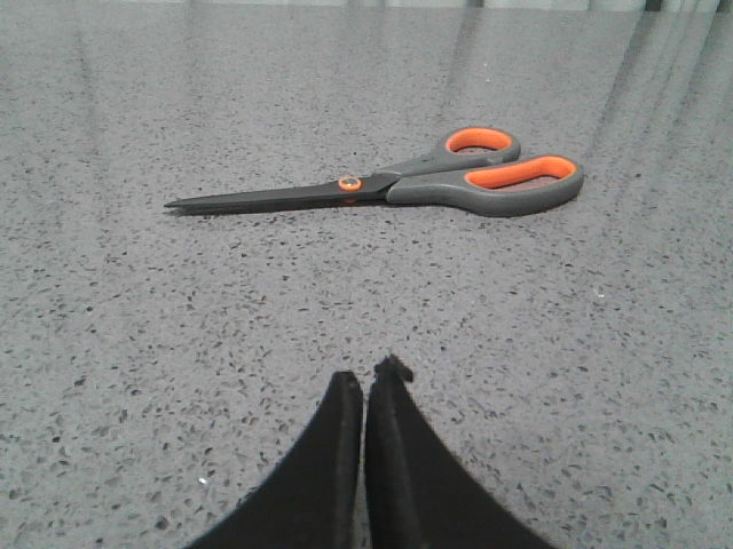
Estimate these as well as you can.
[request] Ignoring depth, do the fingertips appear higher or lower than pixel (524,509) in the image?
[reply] higher
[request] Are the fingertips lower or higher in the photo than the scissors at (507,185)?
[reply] lower
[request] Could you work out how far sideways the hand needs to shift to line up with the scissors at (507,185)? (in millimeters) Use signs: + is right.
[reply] 72
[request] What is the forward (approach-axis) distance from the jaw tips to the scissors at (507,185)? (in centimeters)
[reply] 17.5
